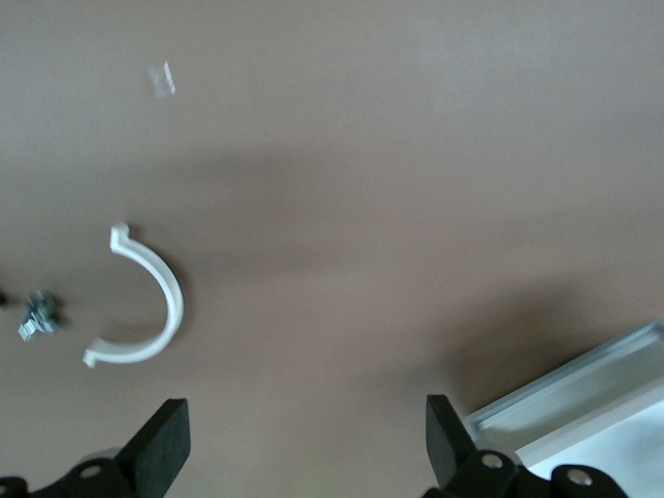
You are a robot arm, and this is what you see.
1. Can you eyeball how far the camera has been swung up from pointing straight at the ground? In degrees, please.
roughly 20°
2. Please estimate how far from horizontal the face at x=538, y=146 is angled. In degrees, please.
roughly 0°
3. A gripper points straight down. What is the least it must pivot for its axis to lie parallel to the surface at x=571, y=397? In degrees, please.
roughly 55°
